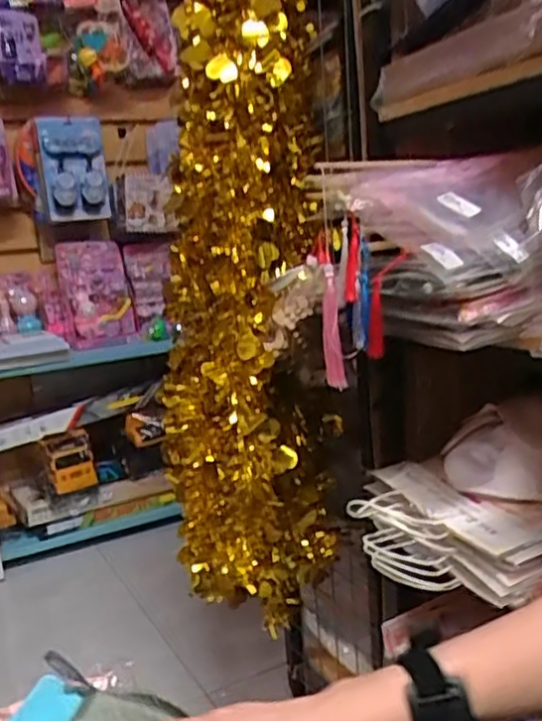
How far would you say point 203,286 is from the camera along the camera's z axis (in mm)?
985

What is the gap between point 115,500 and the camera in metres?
2.28

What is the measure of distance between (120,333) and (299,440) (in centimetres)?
169.7

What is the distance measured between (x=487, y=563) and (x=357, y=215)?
39.7 cm

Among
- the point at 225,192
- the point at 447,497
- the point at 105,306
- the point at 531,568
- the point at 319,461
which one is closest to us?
the point at 531,568

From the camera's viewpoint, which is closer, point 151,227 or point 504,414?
point 504,414

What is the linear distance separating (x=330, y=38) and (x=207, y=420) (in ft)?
1.80

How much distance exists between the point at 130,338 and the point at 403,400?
1.82 m

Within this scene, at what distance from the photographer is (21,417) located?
239.2 centimetres

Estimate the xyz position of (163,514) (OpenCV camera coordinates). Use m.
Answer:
(-0.380, 0.543, 2.383)

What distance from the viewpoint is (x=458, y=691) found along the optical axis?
39.0 centimetres

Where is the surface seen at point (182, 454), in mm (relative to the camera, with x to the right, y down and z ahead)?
(-138, 147, 1054)

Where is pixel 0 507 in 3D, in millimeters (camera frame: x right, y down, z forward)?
(-868, 472, 2154)

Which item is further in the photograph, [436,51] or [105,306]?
[105,306]

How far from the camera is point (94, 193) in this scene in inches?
106.70

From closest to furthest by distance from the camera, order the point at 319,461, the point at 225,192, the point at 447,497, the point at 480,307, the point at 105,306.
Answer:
the point at 480,307 < the point at 447,497 < the point at 225,192 < the point at 319,461 < the point at 105,306

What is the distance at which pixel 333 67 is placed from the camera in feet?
3.11

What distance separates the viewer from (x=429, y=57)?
76.3cm

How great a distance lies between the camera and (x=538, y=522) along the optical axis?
2.542 feet

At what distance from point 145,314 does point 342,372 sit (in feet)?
6.52

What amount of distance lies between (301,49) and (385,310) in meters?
0.45

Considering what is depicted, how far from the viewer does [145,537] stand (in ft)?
7.72

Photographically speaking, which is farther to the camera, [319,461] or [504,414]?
[319,461]
